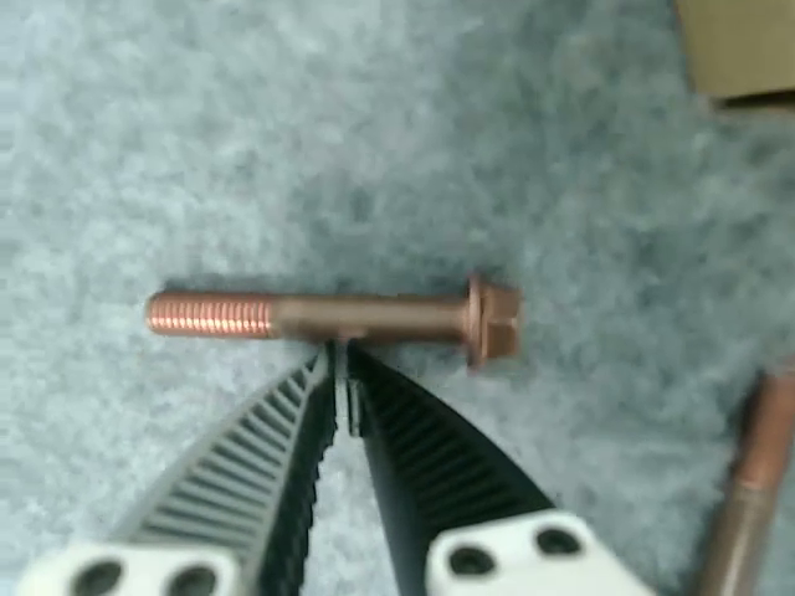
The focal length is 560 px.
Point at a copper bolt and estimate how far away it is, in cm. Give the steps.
Pixel: (337, 314)
Edges: (180, 290), (518, 325)
Size in the image = √((518 − 180)² + (325 − 290)²) = 340 px
True size ≈ 7.7 cm
Depth = focal length × true size / size in the image = 560 × 7.7 / 340 = 12.7 cm
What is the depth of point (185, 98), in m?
0.122
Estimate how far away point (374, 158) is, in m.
0.122
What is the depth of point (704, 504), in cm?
13.6
